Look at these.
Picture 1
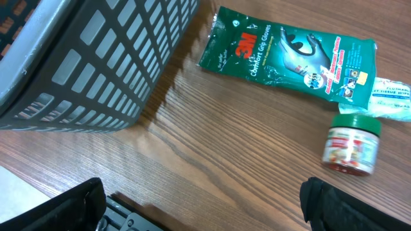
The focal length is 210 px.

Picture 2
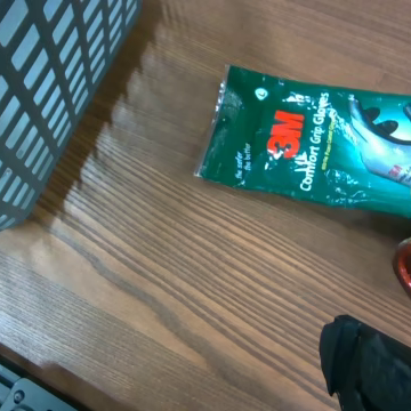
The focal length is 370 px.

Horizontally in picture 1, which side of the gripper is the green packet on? right
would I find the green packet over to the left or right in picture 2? right
